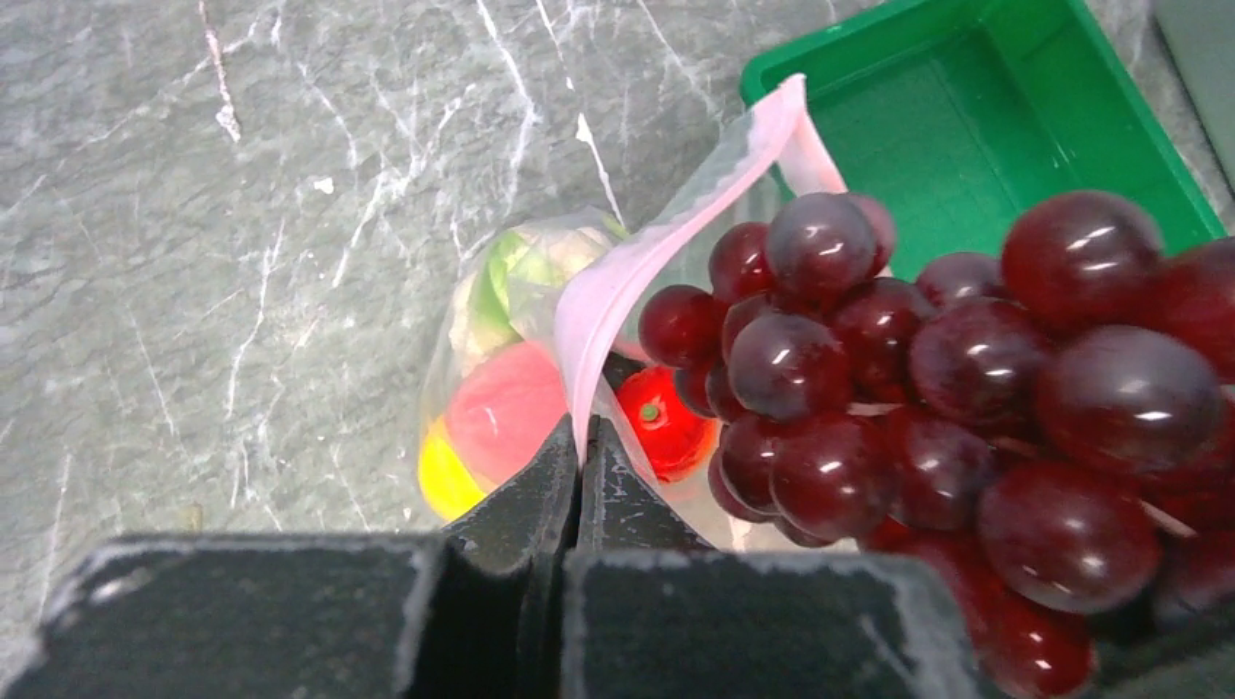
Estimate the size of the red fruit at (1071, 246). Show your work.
True size ≈ 2.0 cm
Edge pixels: (1033, 208), (1133, 308)
Size in the image = √((1133 − 1033)² + (308 − 208)²) = 141 px
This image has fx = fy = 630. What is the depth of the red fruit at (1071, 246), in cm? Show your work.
Depth = focal length × true size ÷ size in the image = 630 × 2.0 ÷ 141 = 8.9 cm
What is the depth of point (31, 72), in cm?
40.8
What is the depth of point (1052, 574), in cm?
8.6
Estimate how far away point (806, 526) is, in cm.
10.4
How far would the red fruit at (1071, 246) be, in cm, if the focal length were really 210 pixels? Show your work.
Depth = focal length × true size ÷ size in the image = 210 × 2.0 ÷ 141 = 3.0 cm
